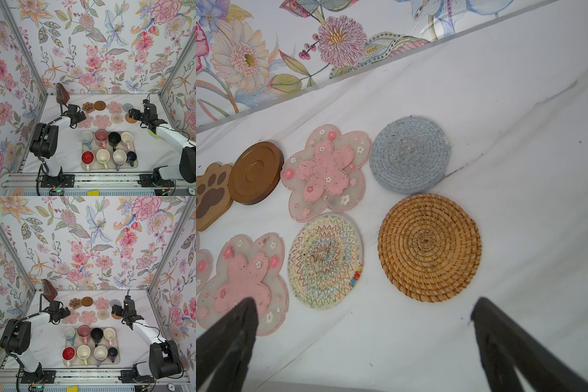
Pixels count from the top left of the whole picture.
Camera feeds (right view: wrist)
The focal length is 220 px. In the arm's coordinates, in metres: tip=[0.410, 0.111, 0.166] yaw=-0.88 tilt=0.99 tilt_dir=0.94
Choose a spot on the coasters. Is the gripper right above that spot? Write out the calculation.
Coasters: pixel (325, 260)
Spot straight below the gripper: (414, 307)
Offset right in the picture ≈ -0.103 m
Offset up in the picture ≈ 0.049 m
Picture right, in the arm's axes = (cos(yaw), sin(yaw)) = (cos(-0.88), sin(-0.88)) = (0.637, -0.771)
Picture up, in the arm's axes = (-sin(yaw), cos(yaw)) = (0.771, 0.637)
Move = offset right × picture right + offset up × picture up = -0.103 × (0.637, -0.771) + 0.049 × (0.771, 0.637) = (-0.028, 0.111) m
Goal = tip + move = (0.410, 0.111) + (-0.028, 0.111) = (0.382, 0.222) m
Length of the move = √((-0.028)² + 0.111²) = 0.114 m
Lined up (within 0.02 m)? 0.114 ≥ 0.02, so no
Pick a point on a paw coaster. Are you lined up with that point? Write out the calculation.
Paw coaster: pixel (208, 195)
Spot straight below the gripper: (414, 307)
Offset right in the picture ≈ -0.354 m
Offset up in the picture ≈ 0.175 m
Picture right, in the arm's axes = (cos(yaw), sin(yaw)) = (cos(-0.88), sin(-0.88)) = (0.637, -0.771)
Picture up, in the arm's axes = (-sin(yaw), cos(yaw)) = (0.771, 0.637)
Move = offset right × picture right + offset up × picture up = -0.354 × (0.637, -0.771) + 0.175 × (0.771, 0.637) = (-0.091, 0.384) m
Goal = tip + move = (0.410, 0.111) + (-0.091, 0.384) = (0.319, 0.495) m
Length of the move = √((-0.091)² + 0.384²) = 0.395 m
Lined up (within 0.02 m)? 0.395 ≥ 0.02, so no
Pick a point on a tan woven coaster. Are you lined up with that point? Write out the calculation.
Tan woven coaster: pixel (428, 247)
Spot straight below the gripper: (414, 307)
Offset right in the picture ≈ 0.022 m
Offset up in the picture ≈ 0.053 m
Picture right, in the arm's axes = (cos(yaw), sin(yaw)) = (cos(-0.88), sin(-0.88)) = (0.637, -0.771)
Picture up, in the arm's axes = (-sin(yaw), cos(yaw)) = (0.771, 0.637)
Move = offset right × picture right + offset up × picture up = 0.022 × (0.637, -0.771) + 0.053 × (0.771, 0.637) = (0.055, 0.017) m
Goal = tip + move = (0.410, 0.111) + (0.055, 0.017) = (0.465, 0.128) m
Length of the move = √(0.055² + 0.017²) = 0.058 m
Lined up (within 0.02 m)? 0.058 ≥ 0.02, so no
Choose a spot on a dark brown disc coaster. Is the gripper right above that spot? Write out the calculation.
Dark brown disc coaster: pixel (255, 173)
Spot straight below the gripper: (414, 307)
Offset right in the picture ≈ -0.247 m
Offset up in the picture ≈ 0.192 m
Picture right, in the arm's axes = (cos(yaw), sin(yaw)) = (cos(-0.88), sin(-0.88)) = (0.637, -0.771)
Picture up, in the arm's axes = (-sin(yaw), cos(yaw)) = (0.771, 0.637)
Move = offset right × picture right + offset up × picture up = -0.247 × (0.637, -0.771) + 0.192 × (0.771, 0.637) = (-0.009, 0.313) m
Goal = tip + move = (0.410, 0.111) + (-0.009, 0.313) = (0.401, 0.424) m
Length of the move = √((-0.009)² + 0.313²) = 0.313 m
Lined up (within 0.02 m)? 0.313 ≥ 0.02, so no
